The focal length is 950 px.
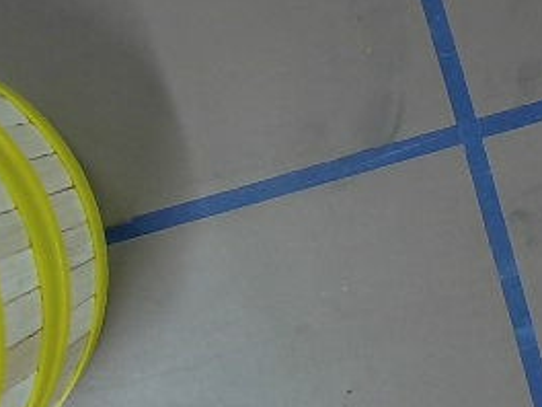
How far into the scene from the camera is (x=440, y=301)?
18.44 inches

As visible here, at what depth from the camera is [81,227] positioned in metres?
0.457

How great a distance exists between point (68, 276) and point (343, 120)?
14.7cm

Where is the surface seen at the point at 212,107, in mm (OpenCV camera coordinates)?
(-28, -47, 471)

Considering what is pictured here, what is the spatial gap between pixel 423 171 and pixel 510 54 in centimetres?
7.1

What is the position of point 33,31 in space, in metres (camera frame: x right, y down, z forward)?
(-0.115, -0.084, 0.478)

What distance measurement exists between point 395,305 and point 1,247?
0.192 meters

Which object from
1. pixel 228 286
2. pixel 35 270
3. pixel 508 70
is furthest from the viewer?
pixel 228 286

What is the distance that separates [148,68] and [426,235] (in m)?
0.159

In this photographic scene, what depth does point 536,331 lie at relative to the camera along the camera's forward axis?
18.26 inches

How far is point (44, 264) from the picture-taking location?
0.407 meters

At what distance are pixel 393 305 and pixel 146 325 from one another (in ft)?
0.406

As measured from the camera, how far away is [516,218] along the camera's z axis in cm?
45.8

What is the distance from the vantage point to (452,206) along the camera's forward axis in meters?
0.462

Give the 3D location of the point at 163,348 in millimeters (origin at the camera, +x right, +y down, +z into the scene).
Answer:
(-53, 72, 490)

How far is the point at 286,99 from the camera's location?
46.6 centimetres

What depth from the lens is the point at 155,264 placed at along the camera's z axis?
48.5cm

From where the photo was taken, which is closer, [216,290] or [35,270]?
[35,270]

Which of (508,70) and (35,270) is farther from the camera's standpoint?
(508,70)

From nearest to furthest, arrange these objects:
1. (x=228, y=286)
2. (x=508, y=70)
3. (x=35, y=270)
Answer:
(x=35, y=270), (x=508, y=70), (x=228, y=286)

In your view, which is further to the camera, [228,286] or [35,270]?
[228,286]

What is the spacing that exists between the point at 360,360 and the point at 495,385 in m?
0.069

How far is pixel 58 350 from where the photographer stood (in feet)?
1.393
